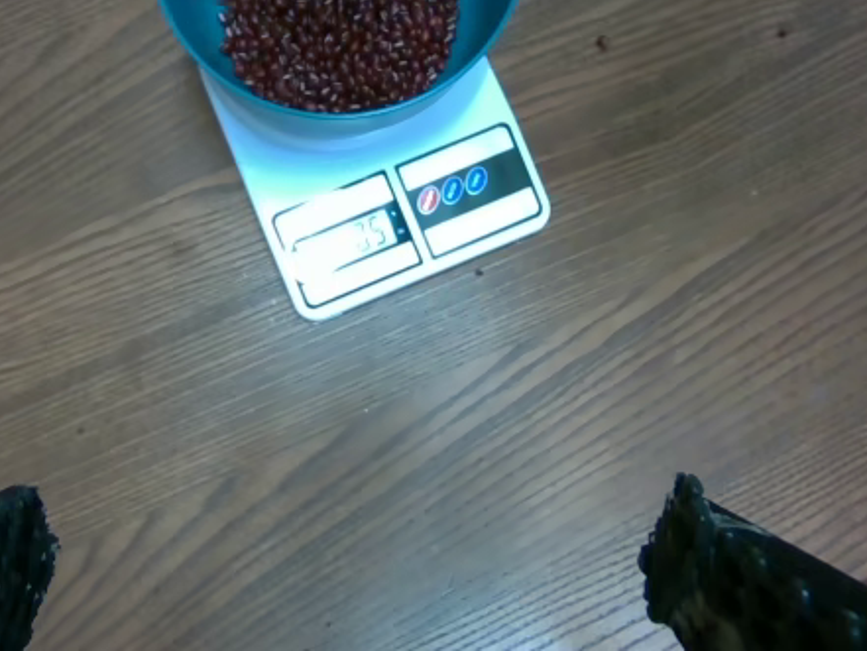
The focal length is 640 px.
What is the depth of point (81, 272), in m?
0.367
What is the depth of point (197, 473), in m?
0.353
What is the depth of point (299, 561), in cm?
34.8
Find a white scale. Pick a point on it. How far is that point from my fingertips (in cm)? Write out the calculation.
Where the fingertips would meet: at (357, 525), depth ≈ 9.5 cm
White scale: at (386, 205), depth ≈ 35.3 cm
Forward = object depth - fingertip depth = 35.3 - 9.5 = 25.8 cm
Right of the fingertips ≈ 1.3 cm
Down from the fingertips ≈ -8.5 cm
Distance = √(forward² + right² + down²) = √(25.8² + 1.3² + (-8.5)²) = 27.2 cm
